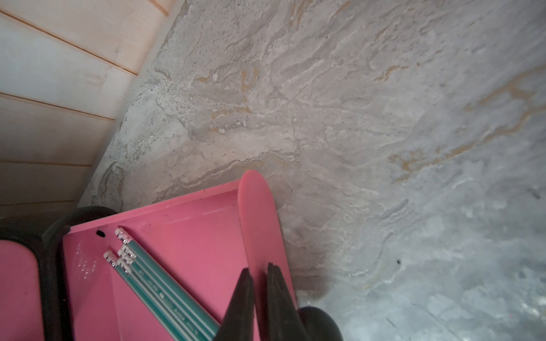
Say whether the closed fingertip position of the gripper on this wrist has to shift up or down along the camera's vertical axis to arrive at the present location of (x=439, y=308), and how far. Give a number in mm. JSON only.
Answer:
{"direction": "down", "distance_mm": 19}

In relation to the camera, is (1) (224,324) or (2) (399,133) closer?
(1) (224,324)

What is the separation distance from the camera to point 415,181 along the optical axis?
0.10 metres

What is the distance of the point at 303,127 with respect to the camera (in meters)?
0.13

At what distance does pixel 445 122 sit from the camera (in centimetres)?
10.0

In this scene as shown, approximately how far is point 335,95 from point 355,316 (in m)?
0.13

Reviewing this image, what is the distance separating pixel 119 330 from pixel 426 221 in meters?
0.27

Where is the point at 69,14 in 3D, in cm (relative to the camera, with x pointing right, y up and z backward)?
(-16.1, 12.0, -15.9)

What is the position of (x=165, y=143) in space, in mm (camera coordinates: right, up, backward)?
(-91, 21, -180)

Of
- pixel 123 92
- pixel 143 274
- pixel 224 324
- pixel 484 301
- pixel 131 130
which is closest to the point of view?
pixel 224 324

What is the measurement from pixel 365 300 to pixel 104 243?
232 mm

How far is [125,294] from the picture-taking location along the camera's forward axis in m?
0.18

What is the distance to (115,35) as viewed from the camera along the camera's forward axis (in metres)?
0.19

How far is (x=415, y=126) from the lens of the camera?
0.344 ft

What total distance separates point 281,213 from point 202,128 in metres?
0.09

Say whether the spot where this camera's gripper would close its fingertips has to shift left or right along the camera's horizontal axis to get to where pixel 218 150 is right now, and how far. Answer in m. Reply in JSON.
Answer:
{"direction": "left", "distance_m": 0.036}

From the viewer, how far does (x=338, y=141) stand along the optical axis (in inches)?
4.72

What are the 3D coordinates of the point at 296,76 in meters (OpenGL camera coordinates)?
(0.023, 0.058, -0.130)

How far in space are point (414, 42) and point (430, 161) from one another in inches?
2.45

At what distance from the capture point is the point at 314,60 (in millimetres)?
125

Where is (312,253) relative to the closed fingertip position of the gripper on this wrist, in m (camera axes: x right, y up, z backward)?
(0.032, -0.002, -0.032)

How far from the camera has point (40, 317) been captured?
142mm

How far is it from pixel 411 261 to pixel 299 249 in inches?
2.48

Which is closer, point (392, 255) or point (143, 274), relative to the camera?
point (392, 255)

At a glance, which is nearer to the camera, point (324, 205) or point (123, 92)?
point (324, 205)

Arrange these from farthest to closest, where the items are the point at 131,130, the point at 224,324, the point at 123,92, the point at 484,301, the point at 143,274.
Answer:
the point at 123,92
the point at 131,130
the point at 143,274
the point at 484,301
the point at 224,324

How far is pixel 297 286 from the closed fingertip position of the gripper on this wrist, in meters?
0.05
